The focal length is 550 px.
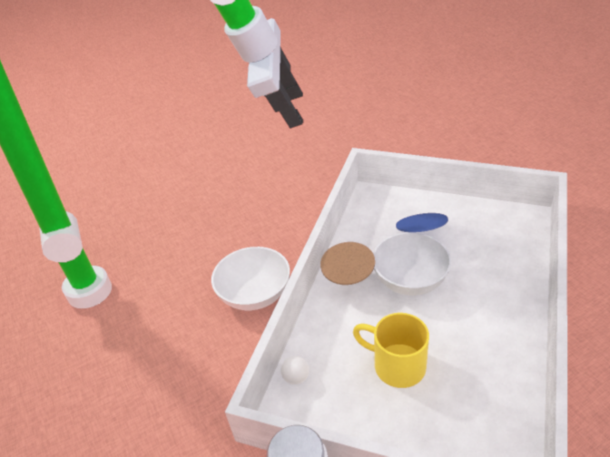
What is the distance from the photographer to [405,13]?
5.869 ft

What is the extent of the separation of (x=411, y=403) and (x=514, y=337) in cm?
19.4

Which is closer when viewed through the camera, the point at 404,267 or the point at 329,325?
the point at 329,325

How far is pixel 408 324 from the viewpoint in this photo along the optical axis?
2.598 feet

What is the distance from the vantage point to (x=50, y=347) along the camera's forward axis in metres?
0.897

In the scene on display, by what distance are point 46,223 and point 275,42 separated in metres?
0.435

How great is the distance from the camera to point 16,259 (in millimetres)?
1063

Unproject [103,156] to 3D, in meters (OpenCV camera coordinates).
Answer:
(-0.468, -0.168, 1.307)

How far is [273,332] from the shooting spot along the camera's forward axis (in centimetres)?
78.7

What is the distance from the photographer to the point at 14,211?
117.7 centimetres

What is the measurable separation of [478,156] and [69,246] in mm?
817

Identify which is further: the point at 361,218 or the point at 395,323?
the point at 361,218

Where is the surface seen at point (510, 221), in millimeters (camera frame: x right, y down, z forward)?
(379, -13, 1010)

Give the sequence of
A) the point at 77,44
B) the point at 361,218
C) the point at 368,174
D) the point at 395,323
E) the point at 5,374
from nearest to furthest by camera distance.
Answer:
the point at 395,323 → the point at 5,374 → the point at 361,218 → the point at 368,174 → the point at 77,44

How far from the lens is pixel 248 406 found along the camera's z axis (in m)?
0.737

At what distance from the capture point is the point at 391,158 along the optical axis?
3.533ft

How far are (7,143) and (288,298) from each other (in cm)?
43.7

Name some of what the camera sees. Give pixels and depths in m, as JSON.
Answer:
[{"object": "bowl", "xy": [250, 277], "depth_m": 0.963}, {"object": "mug", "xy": [398, 341], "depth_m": 0.824}, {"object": "coaster", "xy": [421, 222], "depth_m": 0.966}]
